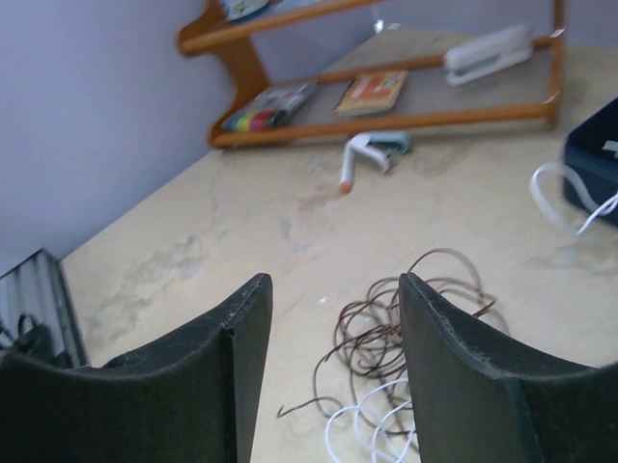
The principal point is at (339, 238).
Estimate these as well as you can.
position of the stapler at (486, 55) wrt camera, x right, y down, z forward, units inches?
(7.1, -8.8, 20.1)
